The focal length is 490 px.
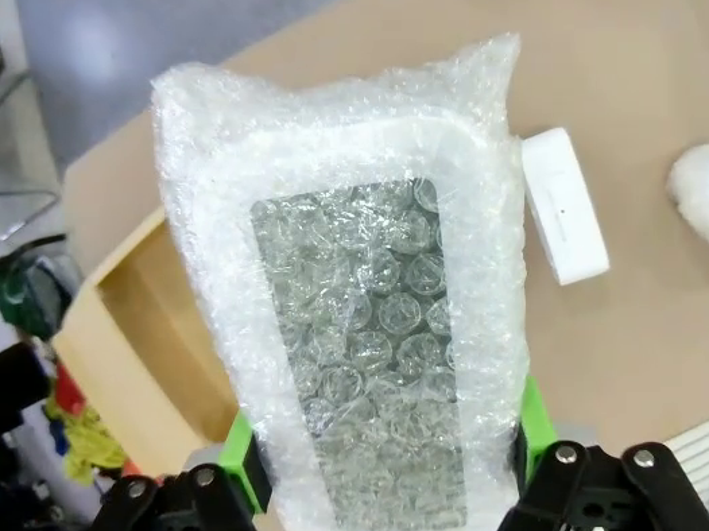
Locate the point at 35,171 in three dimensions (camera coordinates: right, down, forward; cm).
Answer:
(-125.2, -35.5, 161.1)

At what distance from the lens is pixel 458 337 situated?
4.09 inches

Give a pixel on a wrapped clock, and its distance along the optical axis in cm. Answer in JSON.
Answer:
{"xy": [352, 313], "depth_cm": 10.4}

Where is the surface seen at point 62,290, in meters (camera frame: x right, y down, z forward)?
(-1.001, 0.089, 1.474)

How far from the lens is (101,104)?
1500 millimetres

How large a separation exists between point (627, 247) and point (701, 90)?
189mm

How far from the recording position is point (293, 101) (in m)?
0.096

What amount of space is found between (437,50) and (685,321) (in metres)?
0.394

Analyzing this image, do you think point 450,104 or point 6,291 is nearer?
point 450,104

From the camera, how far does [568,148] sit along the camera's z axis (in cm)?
37.6

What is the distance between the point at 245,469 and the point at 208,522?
0.024 m

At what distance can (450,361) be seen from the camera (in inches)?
4.18

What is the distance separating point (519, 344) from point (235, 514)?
0.073 meters

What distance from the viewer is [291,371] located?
4.37 inches

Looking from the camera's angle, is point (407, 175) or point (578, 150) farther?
point (578, 150)

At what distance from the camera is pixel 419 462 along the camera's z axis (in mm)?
118

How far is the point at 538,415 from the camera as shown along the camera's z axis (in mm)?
115

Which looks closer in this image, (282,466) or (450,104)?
(450,104)
